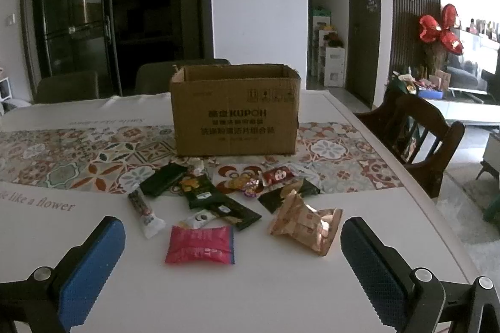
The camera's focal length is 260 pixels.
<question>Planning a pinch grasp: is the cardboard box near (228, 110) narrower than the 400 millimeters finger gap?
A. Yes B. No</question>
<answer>A</answer>
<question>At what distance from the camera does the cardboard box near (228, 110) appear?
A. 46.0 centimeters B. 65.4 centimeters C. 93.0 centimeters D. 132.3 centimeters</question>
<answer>A</answer>
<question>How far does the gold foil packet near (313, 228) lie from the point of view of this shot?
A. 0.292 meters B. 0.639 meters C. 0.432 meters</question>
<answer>A</answer>
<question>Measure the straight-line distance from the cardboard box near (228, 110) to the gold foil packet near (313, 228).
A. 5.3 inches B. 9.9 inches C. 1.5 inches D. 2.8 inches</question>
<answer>B</answer>
